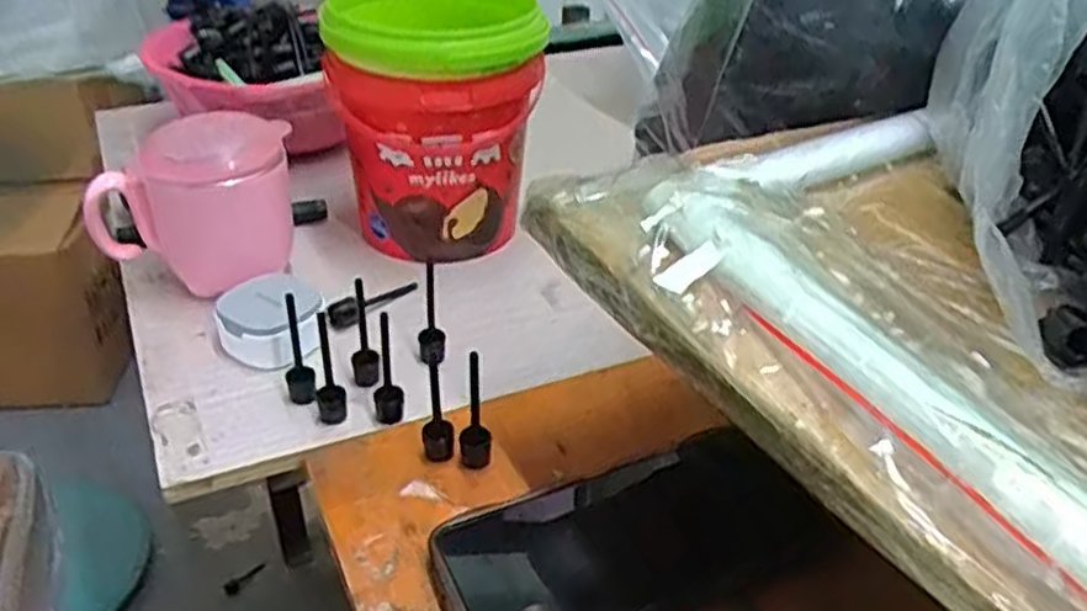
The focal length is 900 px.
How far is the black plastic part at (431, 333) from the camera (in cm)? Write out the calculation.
Endpoints: (431, 260), (431, 365)
True span: about 5.7 cm
Apparent span = 365 - 260 = 105 px
Distance from the camera = focal length * true span / apparent span = 900 * 5.7 / 105 = 48.9 cm
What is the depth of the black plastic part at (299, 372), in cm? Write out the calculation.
Endpoints: (292, 293), (292, 402)
True span: about 5.5 cm
Apparent span = 402 - 293 = 109 px
Distance from the camera = focal length * true span / apparent span = 900 * 5.5 / 109 = 45.4 cm
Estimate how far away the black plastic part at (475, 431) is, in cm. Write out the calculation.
Endpoints: (476, 351), (475, 470)
True span: about 5.5 cm
Apparent span = sqrt((476 - 475)^2 + (470 - 351)^2) = 119 px
Distance from the camera = focal length * true span / apparent span = 900 * 5.5 / 119 = 41.6 cm
